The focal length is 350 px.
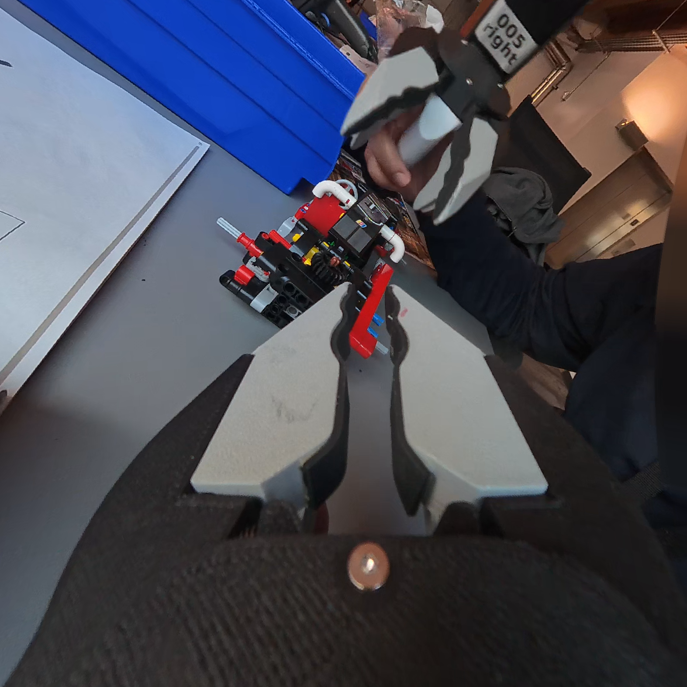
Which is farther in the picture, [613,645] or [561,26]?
[561,26]

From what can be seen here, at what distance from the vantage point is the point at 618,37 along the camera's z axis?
4.220 m

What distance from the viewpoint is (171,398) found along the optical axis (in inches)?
6.08

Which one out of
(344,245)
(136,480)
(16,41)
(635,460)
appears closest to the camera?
(136,480)

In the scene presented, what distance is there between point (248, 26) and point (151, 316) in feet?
0.711

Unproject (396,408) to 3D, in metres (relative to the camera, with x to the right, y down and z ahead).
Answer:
(0.013, 0.014, 0.081)

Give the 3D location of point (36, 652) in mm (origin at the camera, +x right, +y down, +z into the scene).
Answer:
(-39, 40, 52)

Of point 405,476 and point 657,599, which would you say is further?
point 405,476

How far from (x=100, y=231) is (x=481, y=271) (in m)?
0.353

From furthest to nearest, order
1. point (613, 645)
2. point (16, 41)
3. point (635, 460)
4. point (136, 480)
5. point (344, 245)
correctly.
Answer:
point (635, 460), point (16, 41), point (344, 245), point (136, 480), point (613, 645)

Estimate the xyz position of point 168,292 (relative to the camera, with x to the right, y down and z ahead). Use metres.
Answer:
(-0.087, -0.027, 0.184)

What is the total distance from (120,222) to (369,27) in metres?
1.560

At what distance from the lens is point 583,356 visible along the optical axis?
386 millimetres

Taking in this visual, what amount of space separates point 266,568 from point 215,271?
187 millimetres

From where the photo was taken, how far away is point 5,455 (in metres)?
0.116

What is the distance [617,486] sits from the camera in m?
0.062

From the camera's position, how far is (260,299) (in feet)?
0.606

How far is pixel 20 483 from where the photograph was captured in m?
0.114

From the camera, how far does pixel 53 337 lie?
13.8 centimetres

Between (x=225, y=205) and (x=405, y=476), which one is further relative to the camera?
(x=225, y=205)

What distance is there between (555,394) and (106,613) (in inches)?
59.79

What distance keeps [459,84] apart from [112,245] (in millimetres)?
236

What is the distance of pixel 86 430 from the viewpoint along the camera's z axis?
5.15 inches
